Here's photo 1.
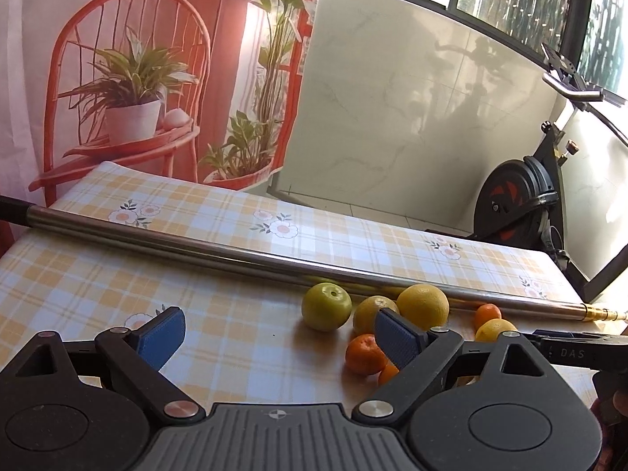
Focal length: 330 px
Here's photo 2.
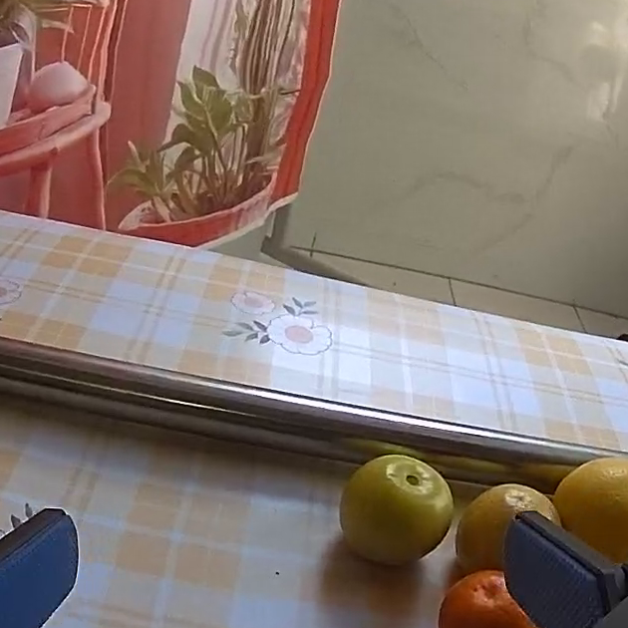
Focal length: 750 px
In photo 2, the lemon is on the right.
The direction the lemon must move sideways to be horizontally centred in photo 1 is left.
